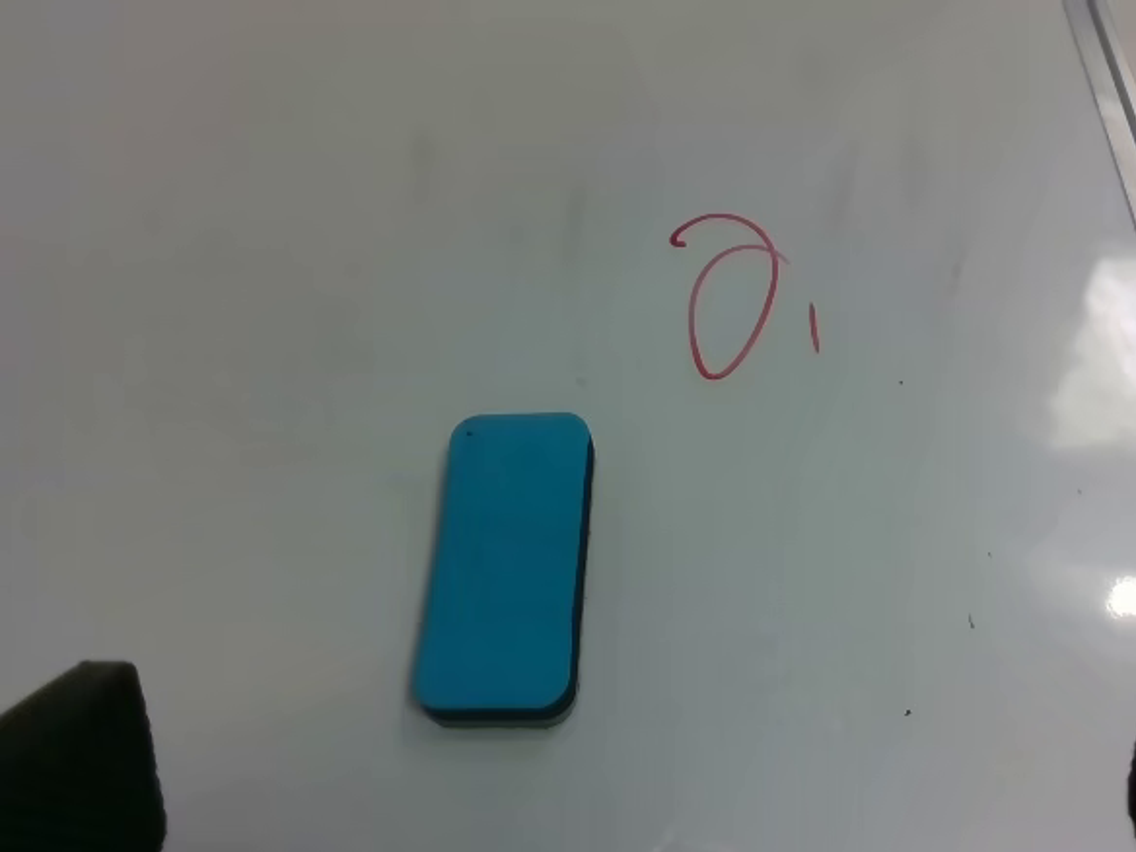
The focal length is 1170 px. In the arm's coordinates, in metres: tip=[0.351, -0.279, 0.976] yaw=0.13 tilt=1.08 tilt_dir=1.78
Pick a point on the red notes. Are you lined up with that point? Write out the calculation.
Red notes: at (732, 292)
Where the gripper would land if lowered straight down: below the image
Gap right in the image ≈ 0.012 m
Gap up in the image ≈ 0.295 m
Image right, in the arm's axes = (cos(yaw), sin(yaw)) = (cos(0.13), sin(0.13)) = (0.992, 0.130)
Image up, in the arm's axes = (-sin(yaw), cos(yaw)) = (-0.130, 0.992)
Move = gap right × image right + gap up × image up = 0.012 × (0.992, 0.130) + 0.295 × (-0.130, 0.992) = (-0.026, 0.294) m
Target = tip + move = (0.351, -0.279) + (-0.026, 0.294) = (0.325, 0.015) m
Distance to move = √((-0.026)² + 0.294²) = 0.295 m
Lined up (within 0.02 m)? 0.295 ≥ 0.02, so no
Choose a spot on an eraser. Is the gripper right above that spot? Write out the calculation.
Eraser: at (504, 565)
Where the gripper would land if lowered straight down: below the image
Gap right in the image ≈ -0.072 m
Gap up in the image ≈ 0.173 m
Image right, in the arm's axes = (cos(yaw), sin(yaw)) = (cos(0.13), sin(0.13)) = (0.992, 0.130)
Image up, in the arm's axes = (-sin(yaw), cos(yaw)) = (-0.130, 0.992)
Move = gap right × image right + gap up × image up = -0.072 × (0.992, 0.130) + 0.173 × (-0.130, 0.992) = (-0.094, 0.162) m
Target = tip + move = (0.351, -0.279) + (-0.094, 0.162) = (0.257, -0.117) m
Distance to move = √((-0.094)² + 0.162²) = 0.187 m
Lined up (within 0.02 m)? 0.187 ≥ 0.02, so no
